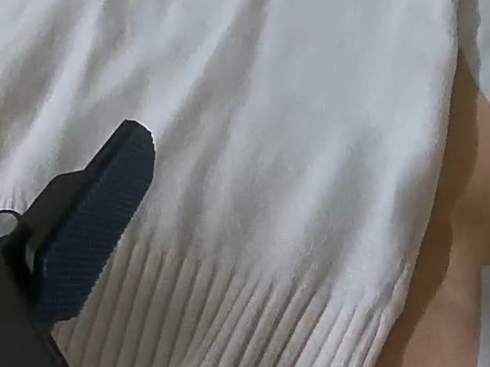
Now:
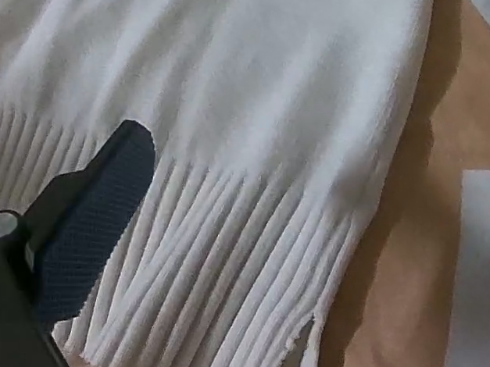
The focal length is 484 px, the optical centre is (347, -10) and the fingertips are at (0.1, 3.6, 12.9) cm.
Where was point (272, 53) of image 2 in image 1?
[293, 154]
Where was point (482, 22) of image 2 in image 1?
out of view
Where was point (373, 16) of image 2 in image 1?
[393, 117]
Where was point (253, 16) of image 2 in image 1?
[272, 114]
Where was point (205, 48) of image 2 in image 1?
[226, 146]
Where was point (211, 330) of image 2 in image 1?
out of view
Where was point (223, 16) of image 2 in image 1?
[242, 113]
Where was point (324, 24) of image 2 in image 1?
[344, 125]
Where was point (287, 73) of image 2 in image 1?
[310, 175]
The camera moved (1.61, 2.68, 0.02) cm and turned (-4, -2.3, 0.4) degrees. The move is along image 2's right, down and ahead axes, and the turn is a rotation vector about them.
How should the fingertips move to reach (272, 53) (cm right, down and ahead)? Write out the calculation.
Match in image 1: (293, 154)
Lens distortion: too large to triangulate
Estimated depth: about 18.2 cm
Right of the camera = (x - centre x) * depth / focal length = (272 - 347) * 18.2 / 484 = -2.8 cm
Down from the camera = (y - centre y) * depth / focal length = (53 - (-10)) * 18.2 / 484 = 2.4 cm
From the fingertips = (right, down, depth) - fingertips = (-2.8, 2.4, 18.2) - (0.1, 3.6, 12.9) = (-2.9, -1.2, 5.3) cm
Between the fingers? no
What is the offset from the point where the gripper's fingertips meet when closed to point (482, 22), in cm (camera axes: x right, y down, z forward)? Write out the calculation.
Match in image 1: out of view, so can't triangulate
Estimated depth: about 18.7 cm
Right of the camera: about 5.4 cm
Down from the camera: about 1.3 cm
From the fingertips = (right, down, depth) - fingertips = (5.4, 1.3, 18.7) - (0.1, 3.6, 12.9) = (5.3, -2.3, 5.8) cm
Between the fingers? no
